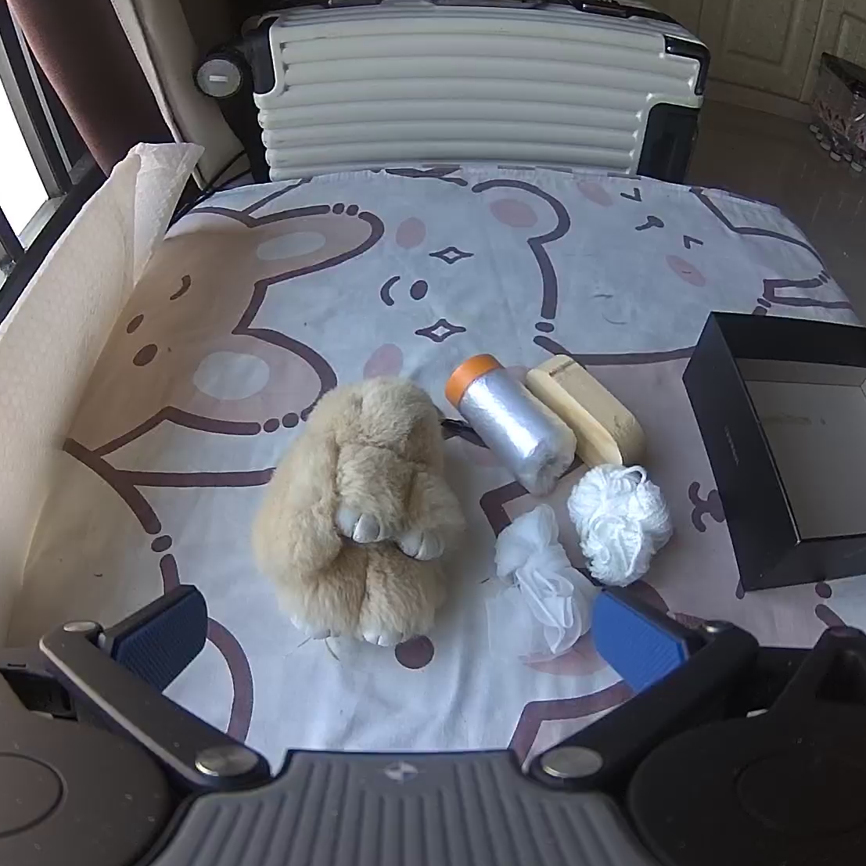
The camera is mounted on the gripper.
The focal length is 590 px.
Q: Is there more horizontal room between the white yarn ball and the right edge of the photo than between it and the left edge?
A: no
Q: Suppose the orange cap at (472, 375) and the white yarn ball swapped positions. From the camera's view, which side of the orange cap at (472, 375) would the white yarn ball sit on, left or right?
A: left
